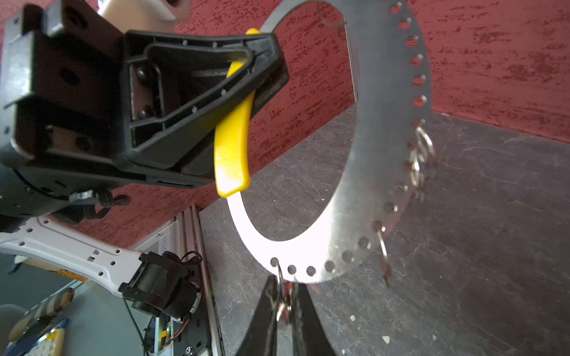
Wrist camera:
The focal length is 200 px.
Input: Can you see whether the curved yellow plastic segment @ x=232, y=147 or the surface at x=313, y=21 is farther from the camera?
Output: The surface at x=313, y=21
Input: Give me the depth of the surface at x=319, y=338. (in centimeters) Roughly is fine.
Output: 6 cm
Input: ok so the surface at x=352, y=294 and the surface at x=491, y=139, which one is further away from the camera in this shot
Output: The surface at x=491, y=139
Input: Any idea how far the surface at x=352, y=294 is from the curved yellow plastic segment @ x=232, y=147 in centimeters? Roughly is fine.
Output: 34 cm
